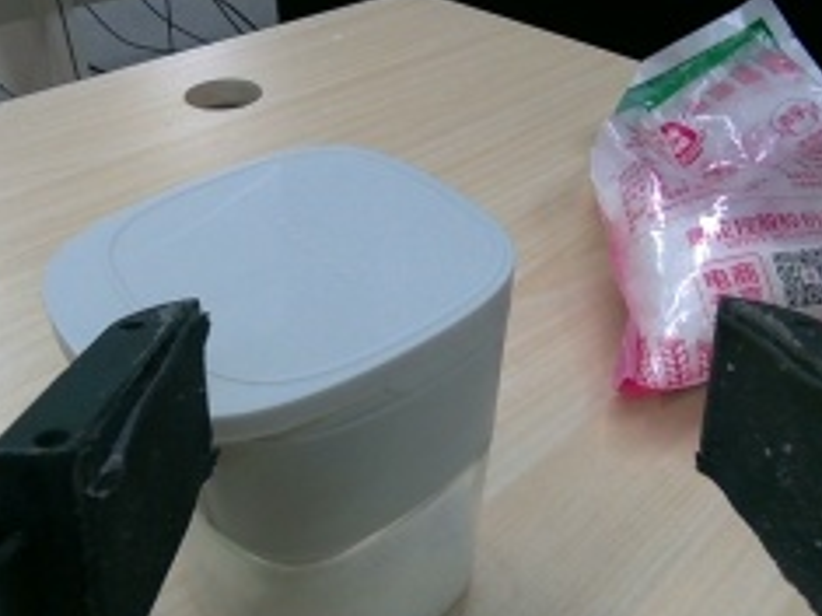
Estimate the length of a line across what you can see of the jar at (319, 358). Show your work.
Physical span ≈ 12.6 cm
Edges: (223, 173), (449, 608)
Apparent span = √((449 − 223)² + (608 − 173)²) = 490 px
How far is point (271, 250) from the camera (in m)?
0.153
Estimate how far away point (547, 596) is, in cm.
21.5
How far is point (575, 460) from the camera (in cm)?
25.4
